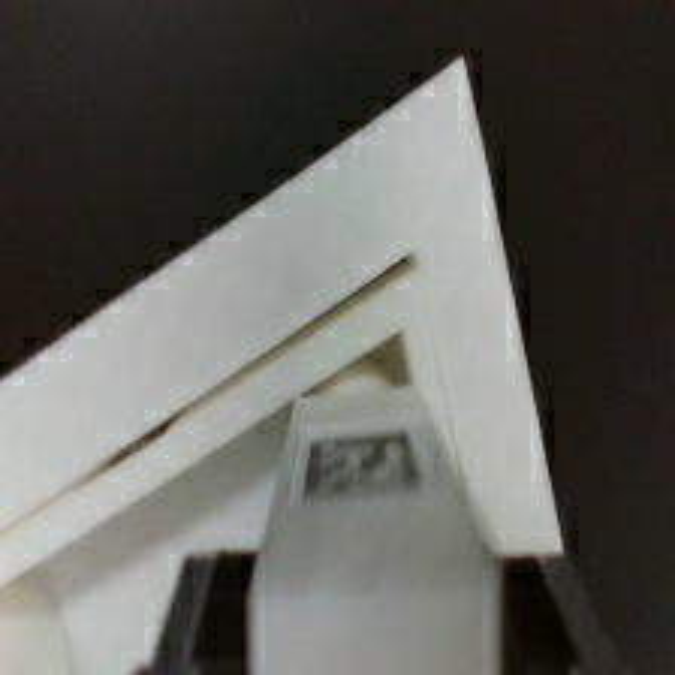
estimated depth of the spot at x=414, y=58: 5 inches
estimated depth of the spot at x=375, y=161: 4 inches
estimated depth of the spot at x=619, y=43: 5 inches
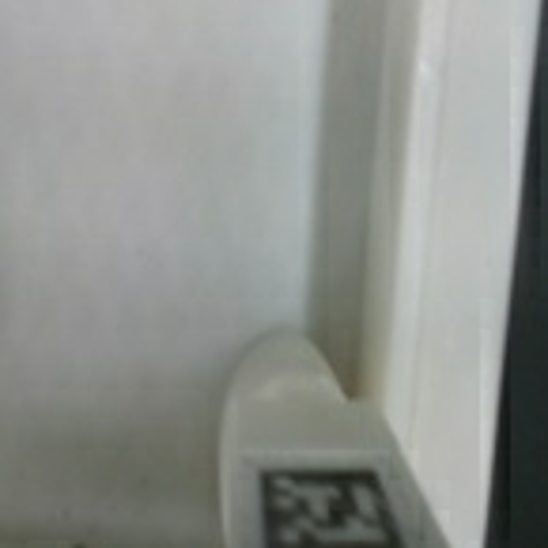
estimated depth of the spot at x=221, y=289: 6 inches
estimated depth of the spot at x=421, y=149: 5 inches
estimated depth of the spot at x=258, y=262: 6 inches
